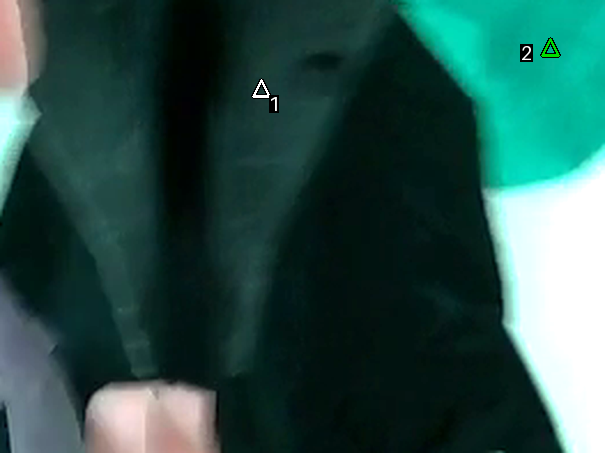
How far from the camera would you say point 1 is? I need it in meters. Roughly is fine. 0.13 m
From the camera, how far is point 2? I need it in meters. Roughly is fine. 0.45 m
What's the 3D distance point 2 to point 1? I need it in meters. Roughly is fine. 0.34 m
